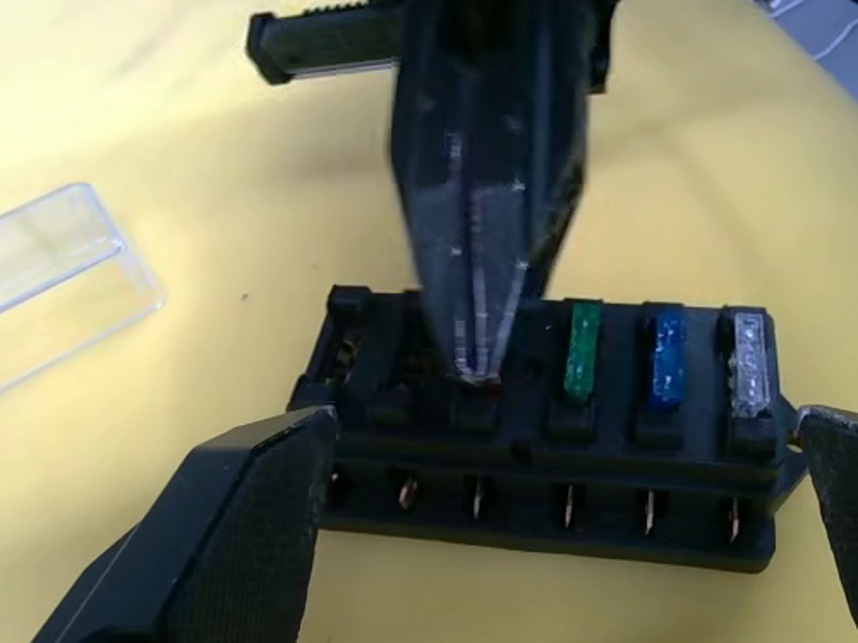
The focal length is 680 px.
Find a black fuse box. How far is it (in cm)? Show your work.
Pixel: (503, 465)
Endpoints: (539, 549), (555, 303)
Size in pixels = √((555 - 539)² + (549 - 303)²) = 247 px
Real size ≈ 4.7 cm
Depth = focal length × real size / size in pixels = 680 × 4.7 / 247 = 12.9 cm
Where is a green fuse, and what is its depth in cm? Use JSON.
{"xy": [587, 311], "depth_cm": 12.4}
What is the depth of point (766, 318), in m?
0.123
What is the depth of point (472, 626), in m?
0.127
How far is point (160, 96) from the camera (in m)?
0.241
